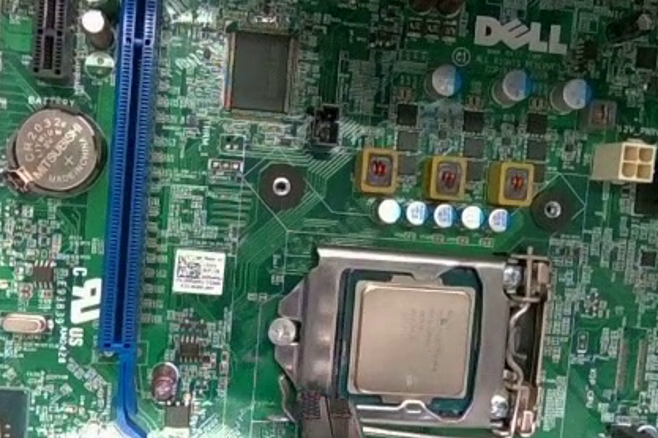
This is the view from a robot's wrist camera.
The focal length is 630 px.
Cutting a strip off one side of this photo to lose the coin battery at pixel column 52, row 144 but keep the cpu, which side should I cut, left or right?

left

If a pointer moved straight across the picture from left to right, would it pass the coin battery at pixel column 52, row 144 before the cpu?

yes

If detections are sorted by top-left-origin y in ascending order, which comes first, the coin battery at pixel column 52, row 144 or the cpu?

the coin battery

On which side should I place a label so it stays clear of the green motherboard at pixel column 221, row 172, left or right?

right

After the wrist spins the camera 360 degrees about its viewing axis, where does the green motherboard at pixel column 221, row 172 appear, right or left?

left

